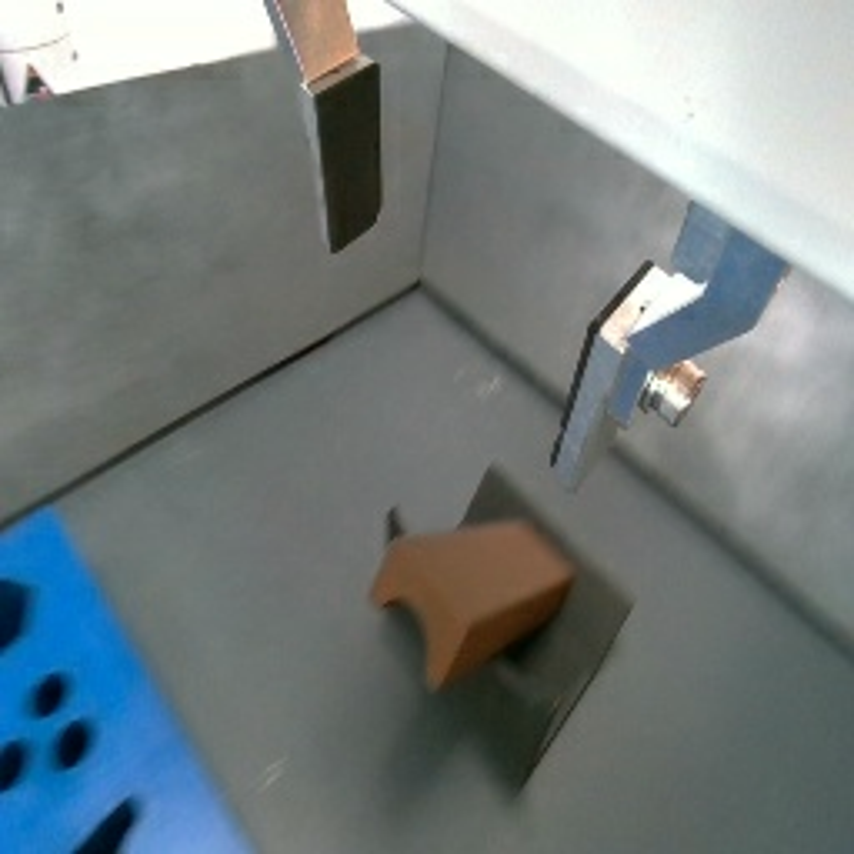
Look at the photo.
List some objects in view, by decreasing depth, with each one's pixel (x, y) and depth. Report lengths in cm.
- gray metal plate: [522, 698], 26.2 cm
- blue board with holes: [91, 758], 24.3 cm
- brown block: [472, 592], 24.3 cm

